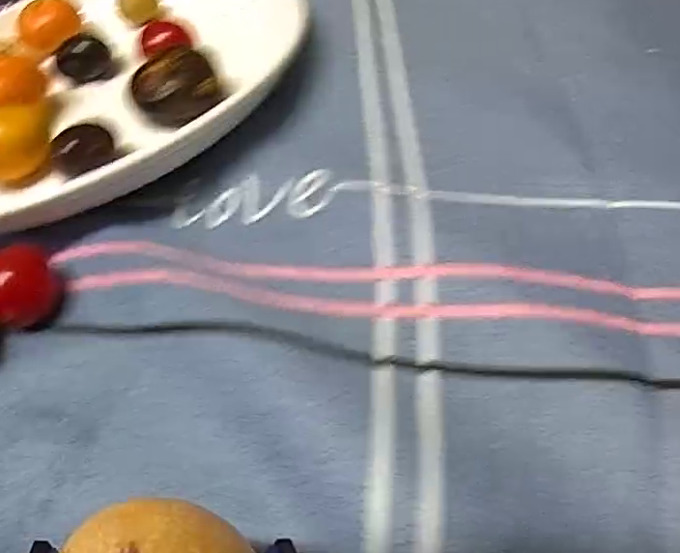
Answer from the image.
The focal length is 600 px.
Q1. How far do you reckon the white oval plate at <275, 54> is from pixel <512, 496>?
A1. 8.1 inches.

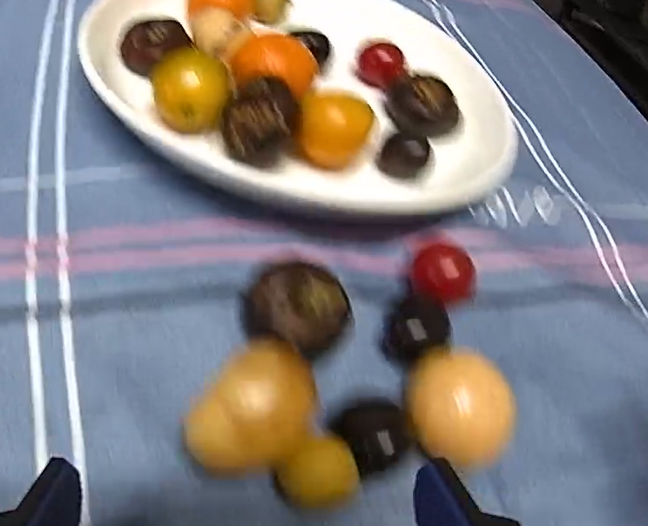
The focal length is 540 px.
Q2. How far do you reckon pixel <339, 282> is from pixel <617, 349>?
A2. 6.4 inches.

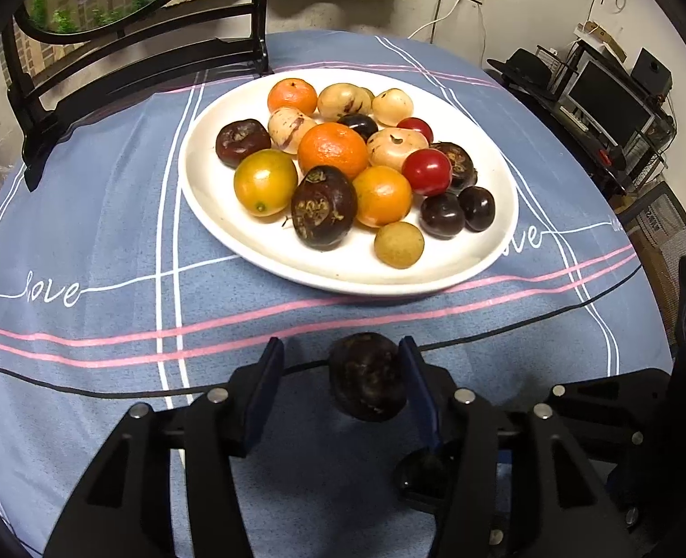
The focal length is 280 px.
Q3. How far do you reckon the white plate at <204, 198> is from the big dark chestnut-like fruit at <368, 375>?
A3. 5.1 inches.

